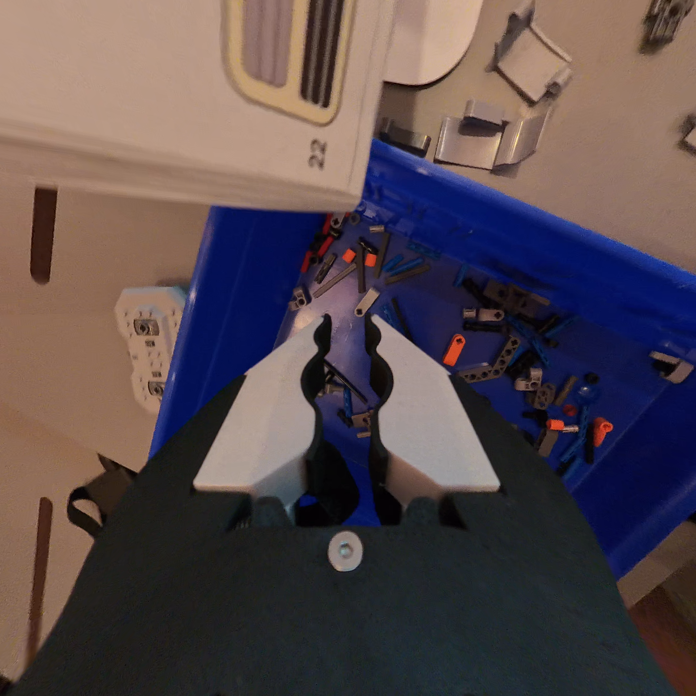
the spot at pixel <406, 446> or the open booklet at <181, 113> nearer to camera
The open booklet at <181, 113> is in front.
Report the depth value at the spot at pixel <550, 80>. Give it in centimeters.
About 16.4 centimeters.
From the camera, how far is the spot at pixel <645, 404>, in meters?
0.202 meters.
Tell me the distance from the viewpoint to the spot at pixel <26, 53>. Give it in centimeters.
That's 3.7 centimeters.
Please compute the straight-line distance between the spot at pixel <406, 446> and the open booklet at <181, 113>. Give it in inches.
Looks like 3.1 inches.
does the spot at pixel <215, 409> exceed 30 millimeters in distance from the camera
Yes
